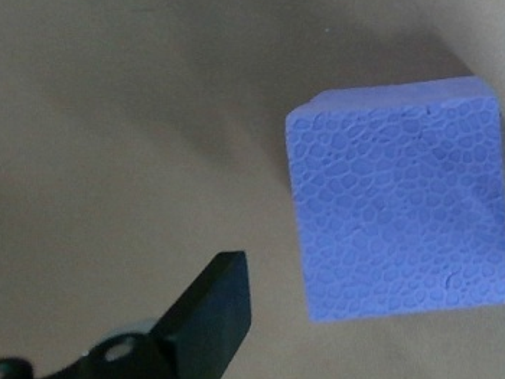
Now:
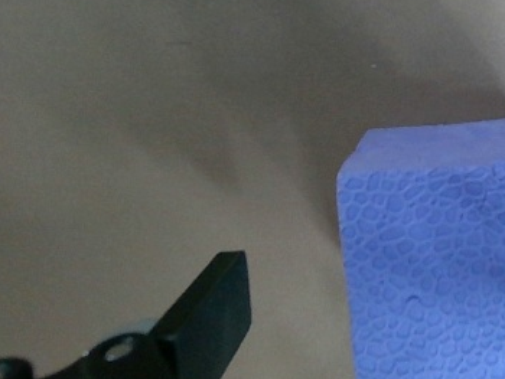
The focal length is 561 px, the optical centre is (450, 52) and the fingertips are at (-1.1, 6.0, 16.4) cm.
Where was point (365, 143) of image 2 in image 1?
[319, 97]
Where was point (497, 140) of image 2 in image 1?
[437, 90]
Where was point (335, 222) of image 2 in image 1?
[286, 162]
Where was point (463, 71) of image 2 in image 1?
[412, 33]
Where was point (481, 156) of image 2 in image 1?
[418, 99]
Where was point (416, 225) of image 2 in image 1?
[358, 160]
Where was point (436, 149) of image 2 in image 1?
[381, 97]
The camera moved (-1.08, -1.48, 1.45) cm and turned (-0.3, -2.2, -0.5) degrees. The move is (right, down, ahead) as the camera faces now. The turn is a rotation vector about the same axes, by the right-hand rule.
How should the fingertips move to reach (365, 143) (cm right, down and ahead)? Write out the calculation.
Same point in image 1: (319, 97)
Lens distortion: small
Without the rotation = (319, 97) rotated by (0.3, 2.2, 0.5) degrees = (341, 93)
Disparity in y = 93 − 143 = -50 px
Pixels from centre = 93 − 52 = 41 px
Depth = (focal length × move down − pixels from centre × move ahead) / disparity = (561 × (-1.48) − 41 × 1.45) / (-50) = (-830.28 − 59.45) / (-50) = -889.73 / (-50) = 17.8 cm
Right of the camera = (x − centre x) × depth / focal length = (365 − 450) × 17.8 / 561 = -2.7 cm
Down from the camera = (y − centre y) × depth / focal length = (143 − 52) × 17.8 / 561 = 2.9 cm
From the fingertips = (right, down, depth) − fingertips = (-2.7, 2.9, 17.8) − (-1.1, 6.0, 16.4) = (-1.6, -3.1, 1.4) cm
Is that point where the fingertips would close? no
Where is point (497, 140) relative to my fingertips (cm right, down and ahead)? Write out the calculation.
Same point in image 1: (437, 90)
Lens distortion: small
Without the rotation = (437, 90) rotated by (0.3, 2.2, 0.5) degrees = (458, 87)
Disparity in y = 87 − 140 = -53 px
Pixels from centre = 87 − 52 = 35 px
Depth = (focal length × move down − pixels from centre × move ahead) / disparity = (561 × (-1.48) − 35 × 1.45) / (-53) = (-830.28 − 50.75) / (-53) = -881.03 / (-53) = 16.6 cm
Right of the camera = (x − centre x) × depth / focal length = (497 − 450) × 16.6 / 561 = 1.4 cm
Down from the camera = (y − centre y) × depth / focal length = (140 − 52) × 16.6 / 561 = 2.6 cm
From the fingertips = (right, down, depth) − fingertips = (1.4, 2.6, 16.6) − (-1.1, 6.0, 16.4) = (2.5, -3.4, 0.2) cm
Is that point where the fingertips would close? no
